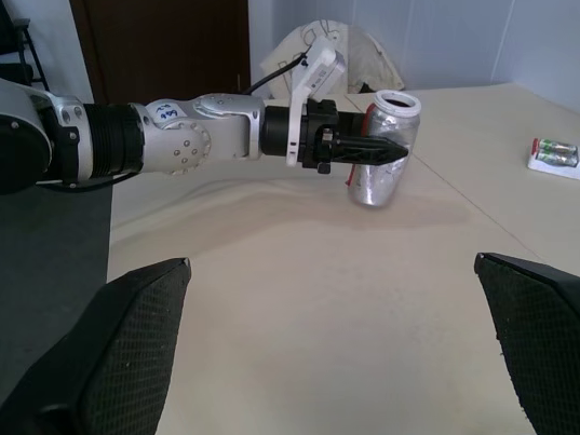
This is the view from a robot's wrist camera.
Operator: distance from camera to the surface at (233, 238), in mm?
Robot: 422 mm
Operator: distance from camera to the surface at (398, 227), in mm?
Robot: 448 mm
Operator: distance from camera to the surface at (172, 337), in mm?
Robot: 89 mm
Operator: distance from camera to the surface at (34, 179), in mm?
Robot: 300 mm
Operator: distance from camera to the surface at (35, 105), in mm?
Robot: 309 mm
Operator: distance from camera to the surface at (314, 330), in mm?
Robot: 329 mm
